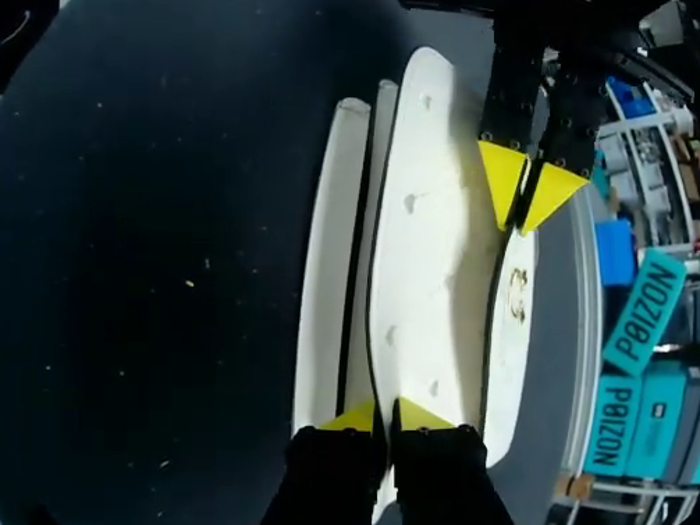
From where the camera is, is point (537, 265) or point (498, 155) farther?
point (537, 265)

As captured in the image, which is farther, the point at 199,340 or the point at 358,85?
the point at 358,85

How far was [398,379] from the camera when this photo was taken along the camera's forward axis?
102 millimetres

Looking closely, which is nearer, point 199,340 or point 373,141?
point 199,340

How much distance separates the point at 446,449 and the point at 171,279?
0.11m

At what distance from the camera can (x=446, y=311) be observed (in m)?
0.12

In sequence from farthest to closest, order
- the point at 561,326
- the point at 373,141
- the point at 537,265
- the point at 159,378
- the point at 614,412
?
the point at 614,412
the point at 561,326
the point at 537,265
the point at 373,141
the point at 159,378

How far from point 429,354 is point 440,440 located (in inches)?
1.70

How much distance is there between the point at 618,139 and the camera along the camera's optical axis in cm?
162.4

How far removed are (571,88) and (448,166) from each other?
0.07 metres

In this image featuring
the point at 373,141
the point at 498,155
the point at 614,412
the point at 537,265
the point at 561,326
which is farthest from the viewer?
the point at 614,412

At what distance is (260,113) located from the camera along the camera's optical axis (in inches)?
5.00

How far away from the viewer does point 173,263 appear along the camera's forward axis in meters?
0.10

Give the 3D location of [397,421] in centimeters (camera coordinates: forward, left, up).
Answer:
(8.8, -1.5, -5.3)

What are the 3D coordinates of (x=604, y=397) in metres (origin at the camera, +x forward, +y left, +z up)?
(0.552, -0.737, -0.385)

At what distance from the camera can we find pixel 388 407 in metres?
0.10

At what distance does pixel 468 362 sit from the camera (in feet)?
0.41

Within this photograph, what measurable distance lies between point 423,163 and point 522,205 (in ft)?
0.17

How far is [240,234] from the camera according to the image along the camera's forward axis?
11.7 centimetres

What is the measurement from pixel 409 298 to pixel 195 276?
3.28 inches

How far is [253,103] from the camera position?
0.12 m

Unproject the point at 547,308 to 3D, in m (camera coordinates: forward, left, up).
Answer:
(0.295, -0.237, -0.052)
